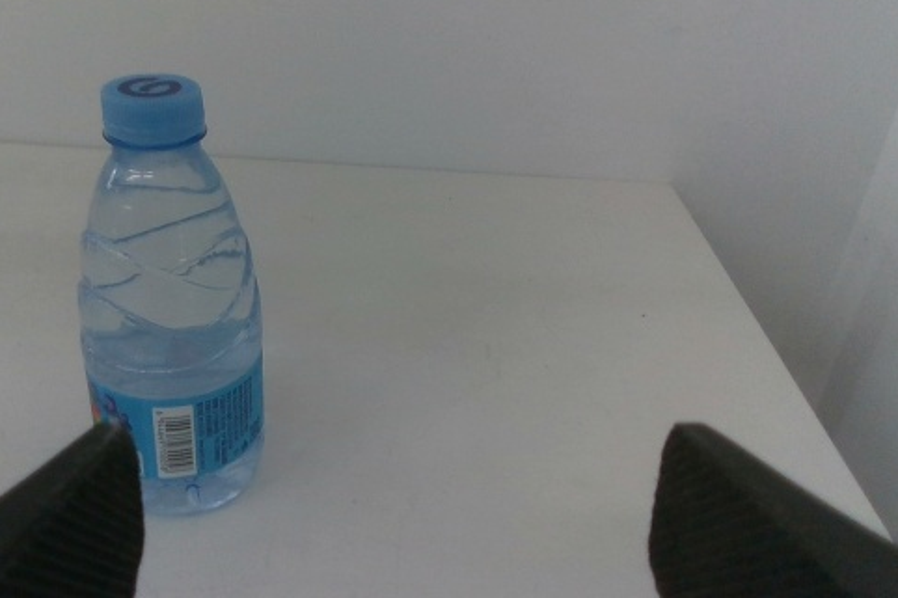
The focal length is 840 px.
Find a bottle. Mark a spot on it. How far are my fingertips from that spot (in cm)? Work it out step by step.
Where the fingertips would meet: pixel (401, 486), depth ≈ 11.9 cm
Bottle: pixel (170, 287), depth ≈ 28.6 cm
Forward = object depth - fingertip depth = 28.6 - 11.9 = 16.7 cm
Right of the fingertips ≈ -6.9 cm
Down from the fingertips ≈ -2.3 cm
Distance = sqrt(forward^2 + right^2 + down^2) = sqrt(16.7^2 + (-6.9)^2 + (-2.3)^2) = 18.2 cm
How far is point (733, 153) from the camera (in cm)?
63.2
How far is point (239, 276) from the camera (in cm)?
30.3
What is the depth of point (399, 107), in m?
0.63
